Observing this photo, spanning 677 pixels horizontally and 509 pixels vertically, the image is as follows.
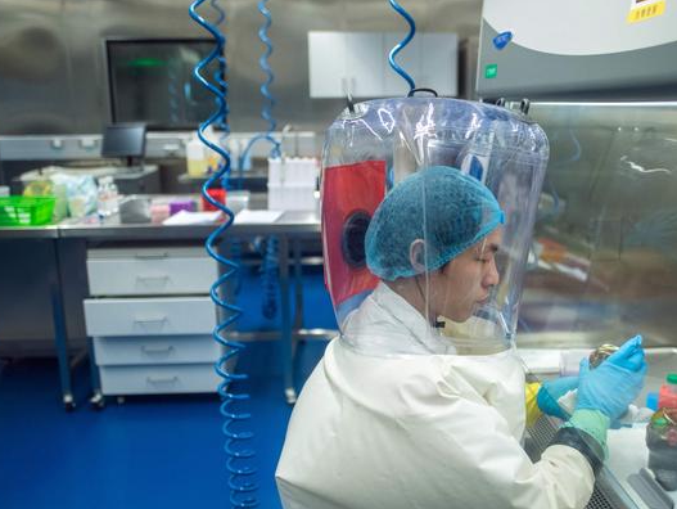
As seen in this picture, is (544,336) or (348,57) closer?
(544,336)

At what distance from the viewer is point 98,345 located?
2865mm

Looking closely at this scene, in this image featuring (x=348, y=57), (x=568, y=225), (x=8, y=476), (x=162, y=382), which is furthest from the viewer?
(x=348, y=57)

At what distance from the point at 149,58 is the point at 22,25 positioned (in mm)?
1127

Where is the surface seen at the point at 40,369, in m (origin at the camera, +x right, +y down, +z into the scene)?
(-1.64, 0.64, 3.46)

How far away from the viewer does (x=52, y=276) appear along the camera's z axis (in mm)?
2881

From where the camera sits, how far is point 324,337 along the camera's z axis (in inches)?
137

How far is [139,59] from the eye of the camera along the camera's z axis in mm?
5725

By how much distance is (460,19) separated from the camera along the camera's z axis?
5.60 metres

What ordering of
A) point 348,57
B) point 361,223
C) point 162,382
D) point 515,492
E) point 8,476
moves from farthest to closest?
point 348,57
point 162,382
point 8,476
point 361,223
point 515,492

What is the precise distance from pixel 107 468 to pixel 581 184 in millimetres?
2088

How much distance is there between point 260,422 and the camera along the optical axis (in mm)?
2812

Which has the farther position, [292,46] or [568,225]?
[292,46]

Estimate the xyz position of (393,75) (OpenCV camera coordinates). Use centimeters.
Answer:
(48, -154, 533)

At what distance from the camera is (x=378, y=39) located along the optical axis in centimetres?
529

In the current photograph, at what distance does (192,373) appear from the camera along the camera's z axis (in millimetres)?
2926

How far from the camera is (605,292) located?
1.50 m

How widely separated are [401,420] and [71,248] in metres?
2.88

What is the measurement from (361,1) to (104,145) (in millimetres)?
2569

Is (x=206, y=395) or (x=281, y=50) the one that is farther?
(x=281, y=50)

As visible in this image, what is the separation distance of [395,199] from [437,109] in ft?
0.59

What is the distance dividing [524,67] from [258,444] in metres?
2.10

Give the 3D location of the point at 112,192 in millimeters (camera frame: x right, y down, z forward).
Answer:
(-1130, -311, 3147)
